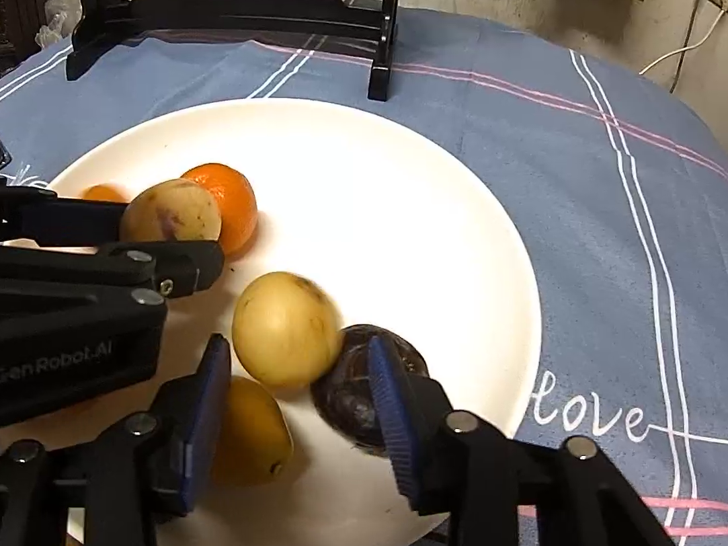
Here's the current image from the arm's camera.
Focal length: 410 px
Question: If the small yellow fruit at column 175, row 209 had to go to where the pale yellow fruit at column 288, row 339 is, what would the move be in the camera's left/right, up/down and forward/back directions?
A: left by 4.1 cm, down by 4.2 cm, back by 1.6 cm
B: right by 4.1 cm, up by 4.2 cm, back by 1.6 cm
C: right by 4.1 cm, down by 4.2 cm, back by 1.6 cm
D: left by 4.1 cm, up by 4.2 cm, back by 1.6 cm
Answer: C

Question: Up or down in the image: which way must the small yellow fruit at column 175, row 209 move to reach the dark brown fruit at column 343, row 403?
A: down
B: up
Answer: A

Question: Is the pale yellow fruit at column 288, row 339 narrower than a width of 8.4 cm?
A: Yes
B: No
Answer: A

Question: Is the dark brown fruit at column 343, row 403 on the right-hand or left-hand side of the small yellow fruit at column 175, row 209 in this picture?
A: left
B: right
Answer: B

